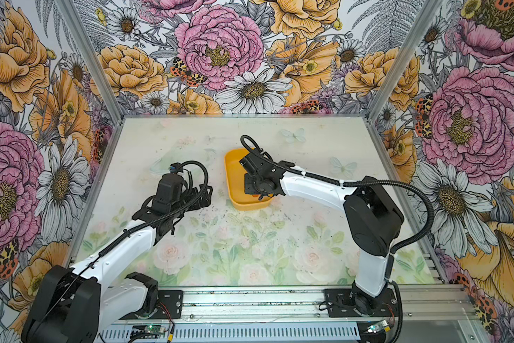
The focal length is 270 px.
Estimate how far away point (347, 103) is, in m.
1.24
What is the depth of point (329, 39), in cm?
99.0
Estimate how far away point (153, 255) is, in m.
0.84
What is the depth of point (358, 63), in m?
1.07
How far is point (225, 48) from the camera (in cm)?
102.0
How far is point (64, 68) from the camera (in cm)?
88.5
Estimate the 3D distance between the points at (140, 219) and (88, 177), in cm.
54.6
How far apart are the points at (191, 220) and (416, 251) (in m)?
0.74
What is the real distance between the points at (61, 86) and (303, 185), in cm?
81.7
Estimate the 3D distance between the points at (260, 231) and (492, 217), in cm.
62.9
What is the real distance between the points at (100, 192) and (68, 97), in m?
0.35
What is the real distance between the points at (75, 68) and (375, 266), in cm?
108.6
